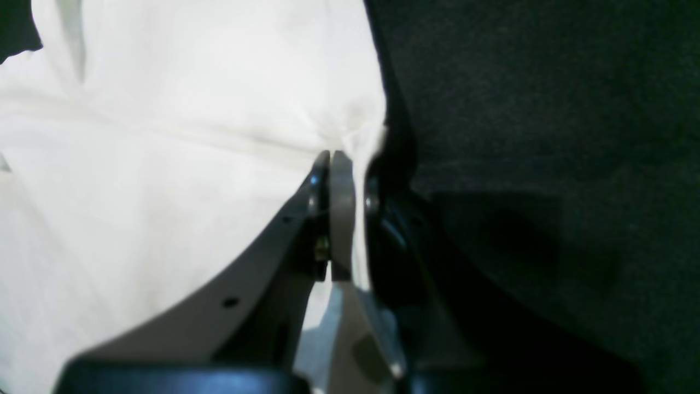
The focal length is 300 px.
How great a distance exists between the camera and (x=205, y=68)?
135 mm

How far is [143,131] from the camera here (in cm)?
14.9

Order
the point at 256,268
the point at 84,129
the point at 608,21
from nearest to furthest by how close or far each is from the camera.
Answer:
the point at 256,268 < the point at 608,21 < the point at 84,129

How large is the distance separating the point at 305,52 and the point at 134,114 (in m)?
0.097

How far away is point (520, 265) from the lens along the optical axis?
0.357 feet

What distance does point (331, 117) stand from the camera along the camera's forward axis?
120 millimetres

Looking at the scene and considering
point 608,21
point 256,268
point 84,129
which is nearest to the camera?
point 256,268

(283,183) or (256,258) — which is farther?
(283,183)

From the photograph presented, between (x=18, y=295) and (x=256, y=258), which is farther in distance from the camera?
(x=18, y=295)

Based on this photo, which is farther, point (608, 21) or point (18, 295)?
point (18, 295)

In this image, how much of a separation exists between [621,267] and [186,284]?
0.180 meters

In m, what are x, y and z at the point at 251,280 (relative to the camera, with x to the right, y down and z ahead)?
(-0.021, 0.018, 0.064)

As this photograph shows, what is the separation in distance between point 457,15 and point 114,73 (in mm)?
164

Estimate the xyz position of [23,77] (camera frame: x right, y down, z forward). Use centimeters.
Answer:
(-19.0, -6.9, 17.0)

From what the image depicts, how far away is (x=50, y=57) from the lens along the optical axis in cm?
16.1

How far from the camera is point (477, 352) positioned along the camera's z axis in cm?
4.7

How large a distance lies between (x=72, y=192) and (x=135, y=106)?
2.63 inches

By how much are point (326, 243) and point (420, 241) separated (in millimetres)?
33

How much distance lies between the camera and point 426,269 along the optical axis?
0.067 metres

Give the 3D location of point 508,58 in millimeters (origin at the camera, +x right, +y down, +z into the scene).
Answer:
(55, -48, 104)

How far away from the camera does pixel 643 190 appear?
3.77 inches

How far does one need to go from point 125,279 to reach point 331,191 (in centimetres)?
13.9

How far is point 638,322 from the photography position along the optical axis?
0.326 feet
